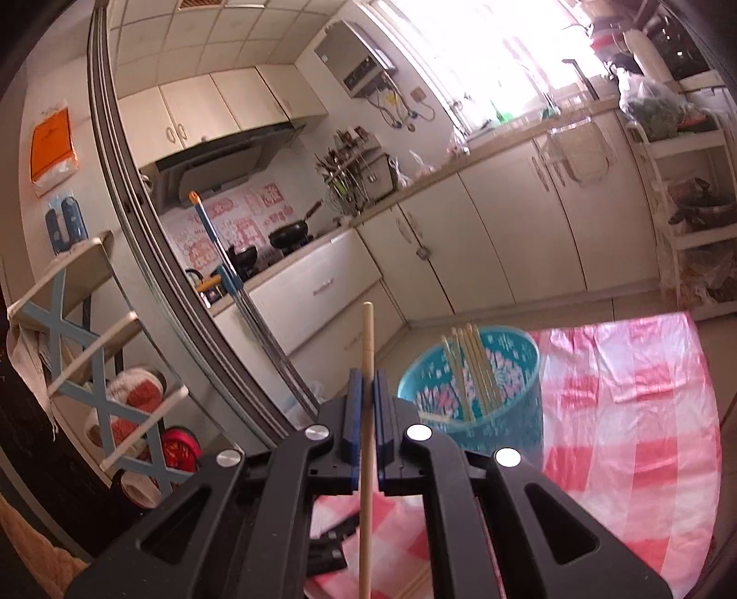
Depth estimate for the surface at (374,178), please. about 70.1 inches
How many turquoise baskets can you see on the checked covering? Just one
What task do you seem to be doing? I seem to be moving wooden chopsticks or sticks into or out of the turquoise basket.
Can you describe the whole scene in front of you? I'm looking into a kitchen with pale cabinets, a stove with a range hood and a bright window above the counter. Close to me, a turquoise basket holding wooden sticks stands on a red-and-white checked covering. My black gripper is holding an upright wooden stick.
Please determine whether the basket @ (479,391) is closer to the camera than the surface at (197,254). yes
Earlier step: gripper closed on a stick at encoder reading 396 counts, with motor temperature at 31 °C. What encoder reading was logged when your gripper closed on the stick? 396 counts
